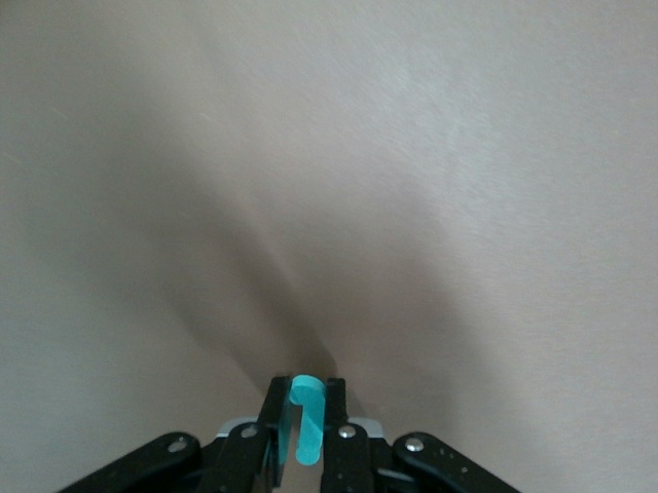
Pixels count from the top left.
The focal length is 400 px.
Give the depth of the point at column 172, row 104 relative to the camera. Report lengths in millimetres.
Approx. 160 millimetres.
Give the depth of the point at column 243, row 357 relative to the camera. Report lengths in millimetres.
Approx. 169 millimetres.
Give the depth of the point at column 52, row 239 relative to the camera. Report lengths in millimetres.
Approx. 173 millimetres.
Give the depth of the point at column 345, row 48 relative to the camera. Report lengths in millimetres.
Approx. 150 millimetres.
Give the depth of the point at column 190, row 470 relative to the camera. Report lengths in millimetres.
Approx. 106 millimetres.
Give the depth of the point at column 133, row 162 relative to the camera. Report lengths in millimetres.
Approx. 165 millimetres.
